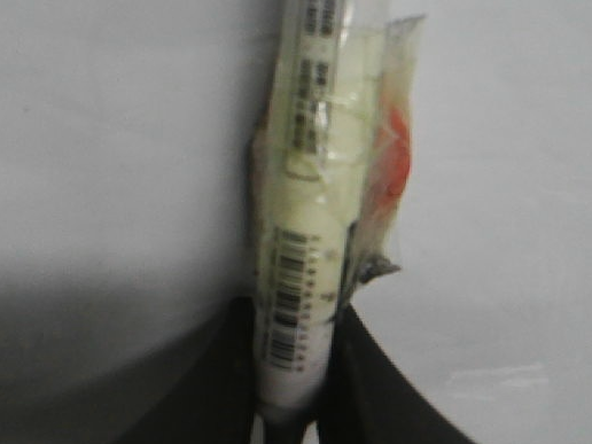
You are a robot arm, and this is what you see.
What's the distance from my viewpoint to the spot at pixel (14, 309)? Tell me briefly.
Looks like 108 millimetres.
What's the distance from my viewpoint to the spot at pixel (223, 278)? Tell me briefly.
Looks like 112 millimetres.
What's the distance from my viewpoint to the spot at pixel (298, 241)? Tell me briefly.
Looks like 83 millimetres.
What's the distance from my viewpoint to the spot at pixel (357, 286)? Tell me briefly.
Looks like 103 millimetres.
